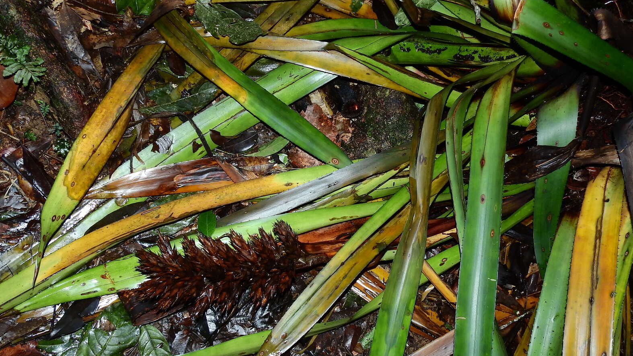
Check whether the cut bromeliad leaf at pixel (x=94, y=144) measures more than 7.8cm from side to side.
no
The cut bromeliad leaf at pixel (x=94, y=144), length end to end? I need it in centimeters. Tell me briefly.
Around 27.9cm, longest side.
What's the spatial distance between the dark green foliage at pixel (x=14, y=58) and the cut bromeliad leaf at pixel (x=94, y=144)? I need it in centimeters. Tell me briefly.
It's about 13.9cm.
